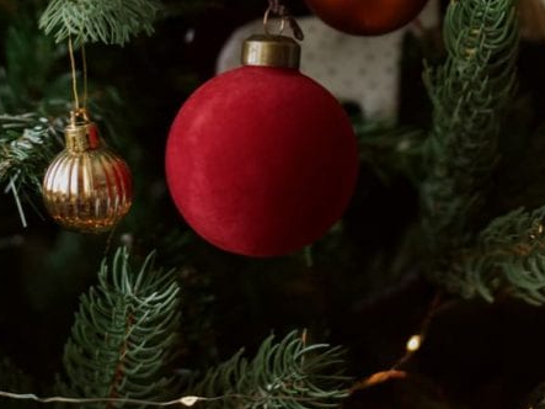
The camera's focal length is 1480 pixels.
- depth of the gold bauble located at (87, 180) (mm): 644
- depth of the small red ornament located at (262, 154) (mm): 615
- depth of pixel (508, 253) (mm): 700
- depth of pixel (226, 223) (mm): 624
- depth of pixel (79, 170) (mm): 646
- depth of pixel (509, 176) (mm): 771
